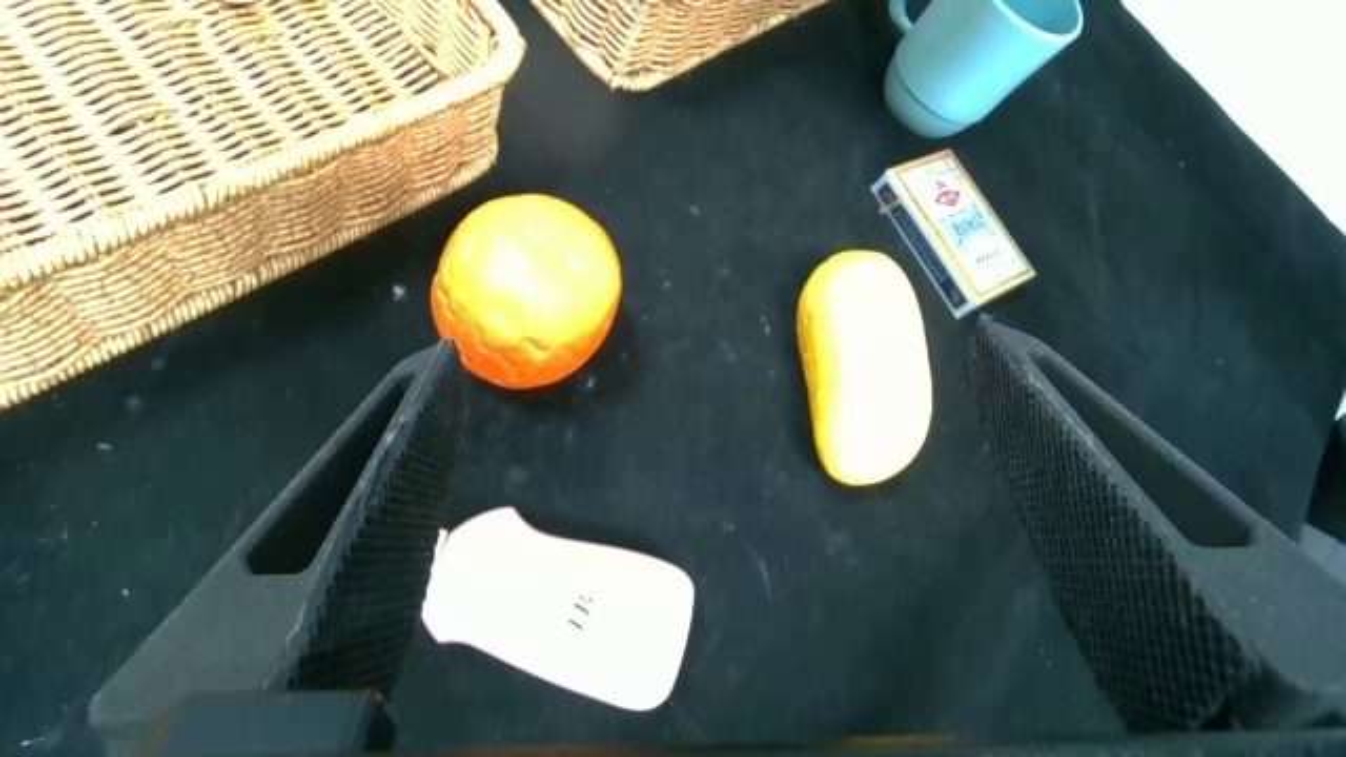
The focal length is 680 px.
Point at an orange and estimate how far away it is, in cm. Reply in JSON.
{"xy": [526, 291], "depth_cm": 24.0}
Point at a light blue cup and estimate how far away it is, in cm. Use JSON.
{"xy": [979, 43], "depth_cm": 38.9}
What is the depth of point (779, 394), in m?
0.34
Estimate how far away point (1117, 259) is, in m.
0.48
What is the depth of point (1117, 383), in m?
0.43
